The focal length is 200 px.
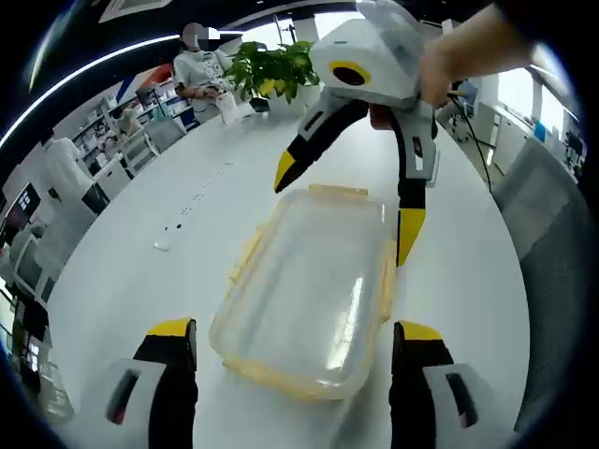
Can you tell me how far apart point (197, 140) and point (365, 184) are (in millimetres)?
744

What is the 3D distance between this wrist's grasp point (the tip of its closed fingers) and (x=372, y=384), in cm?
11.1

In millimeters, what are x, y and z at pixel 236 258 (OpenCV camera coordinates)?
(-79, 36, 252)

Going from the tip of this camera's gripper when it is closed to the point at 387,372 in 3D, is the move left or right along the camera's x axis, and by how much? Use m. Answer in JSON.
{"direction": "right", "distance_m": 0.085}

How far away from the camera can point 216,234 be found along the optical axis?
0.290m

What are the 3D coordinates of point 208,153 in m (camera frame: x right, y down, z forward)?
(-0.277, -0.243, 0.545)

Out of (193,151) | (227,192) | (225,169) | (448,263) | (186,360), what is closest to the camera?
(186,360)

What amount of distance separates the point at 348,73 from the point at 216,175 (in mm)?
394

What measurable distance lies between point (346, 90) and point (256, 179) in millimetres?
274

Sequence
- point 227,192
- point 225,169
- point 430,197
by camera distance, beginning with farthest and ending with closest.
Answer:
point 225,169
point 227,192
point 430,197

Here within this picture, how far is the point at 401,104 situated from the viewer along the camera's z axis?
0.365ft

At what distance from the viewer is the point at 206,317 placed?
0.654 feet

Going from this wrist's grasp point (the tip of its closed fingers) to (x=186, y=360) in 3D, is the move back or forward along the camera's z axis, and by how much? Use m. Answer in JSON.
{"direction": "back", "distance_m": 0.062}

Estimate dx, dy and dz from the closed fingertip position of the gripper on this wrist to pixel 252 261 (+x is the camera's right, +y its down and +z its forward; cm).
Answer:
(-3.4, -2.6, 3.5)

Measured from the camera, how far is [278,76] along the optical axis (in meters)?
0.482

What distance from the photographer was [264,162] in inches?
16.53

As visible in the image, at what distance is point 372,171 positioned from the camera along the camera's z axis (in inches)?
13.10

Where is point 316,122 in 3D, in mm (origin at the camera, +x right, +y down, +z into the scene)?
(19, -105, 169)

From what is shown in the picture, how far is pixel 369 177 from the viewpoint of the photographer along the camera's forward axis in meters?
0.322

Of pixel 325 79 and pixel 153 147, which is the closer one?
pixel 325 79

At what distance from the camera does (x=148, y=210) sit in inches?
15.64

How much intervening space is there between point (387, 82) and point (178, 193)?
472 millimetres

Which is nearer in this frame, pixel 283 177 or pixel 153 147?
pixel 283 177

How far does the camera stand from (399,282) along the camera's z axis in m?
0.192

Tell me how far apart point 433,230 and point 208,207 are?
0.376 m

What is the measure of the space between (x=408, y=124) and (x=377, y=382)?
0.218m

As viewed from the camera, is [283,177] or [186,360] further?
[283,177]
